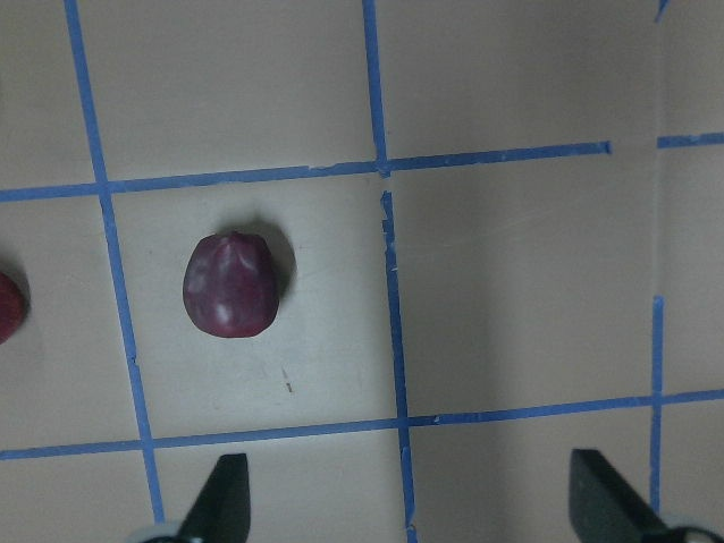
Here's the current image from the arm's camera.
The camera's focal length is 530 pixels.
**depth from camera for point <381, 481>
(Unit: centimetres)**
Along the camera's viewing axis, point <381, 481> is 50.2 centimetres out.

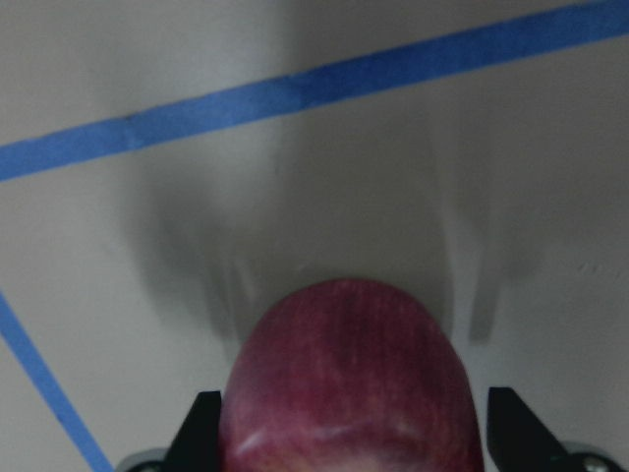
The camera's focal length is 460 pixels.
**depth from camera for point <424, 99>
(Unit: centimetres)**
Along the camera's viewing axis, point <424, 99> is 12.0 centimetres out.

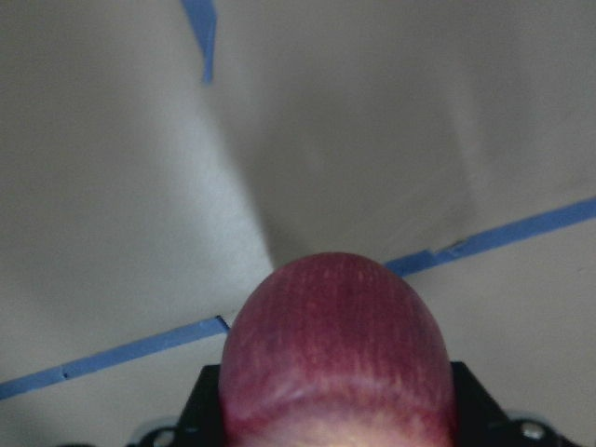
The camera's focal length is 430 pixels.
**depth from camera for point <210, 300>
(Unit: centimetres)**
Along the camera's viewing axis, point <210, 300> is 19.8 centimetres out.

